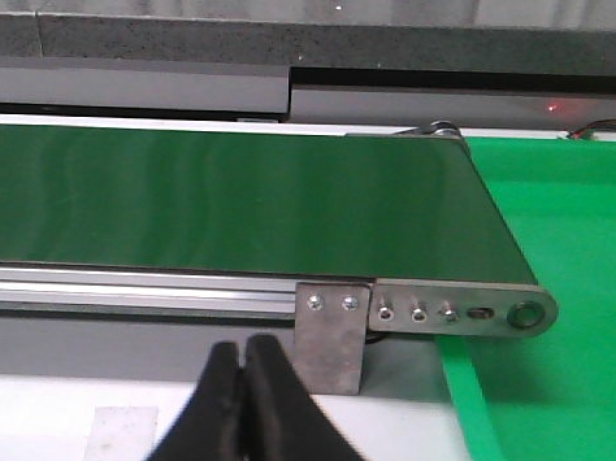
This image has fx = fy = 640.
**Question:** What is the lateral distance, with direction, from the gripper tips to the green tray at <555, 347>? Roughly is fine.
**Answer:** Right 17 cm

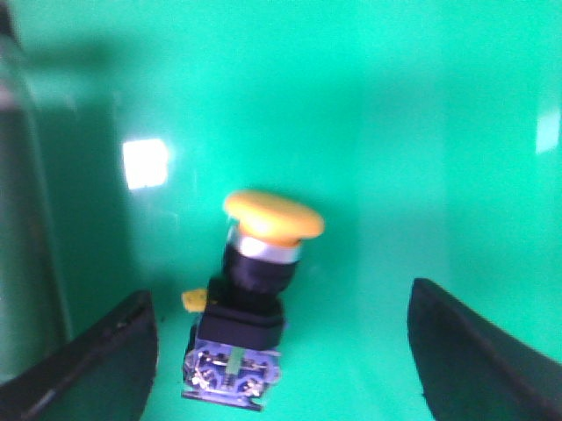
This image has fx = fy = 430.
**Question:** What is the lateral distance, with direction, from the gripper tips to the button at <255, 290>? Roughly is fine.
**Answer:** Left 1 cm

